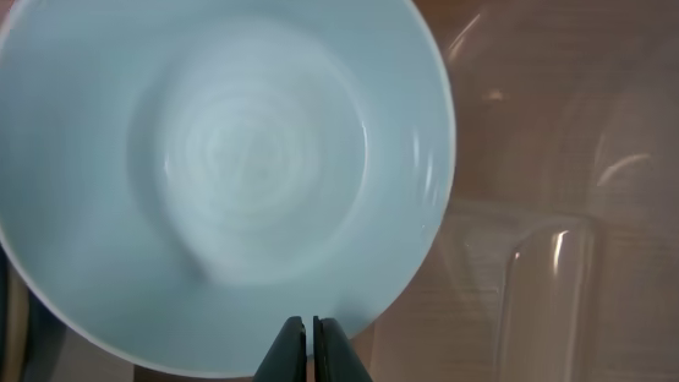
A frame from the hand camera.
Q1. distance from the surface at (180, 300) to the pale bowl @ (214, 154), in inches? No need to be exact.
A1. Around 2 inches, point to point.

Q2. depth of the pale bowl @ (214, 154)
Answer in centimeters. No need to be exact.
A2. 15 centimeters from the camera.

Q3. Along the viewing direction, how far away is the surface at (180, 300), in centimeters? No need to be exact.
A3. I'd say 14 centimeters.

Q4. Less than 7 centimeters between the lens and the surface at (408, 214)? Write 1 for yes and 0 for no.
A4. 0

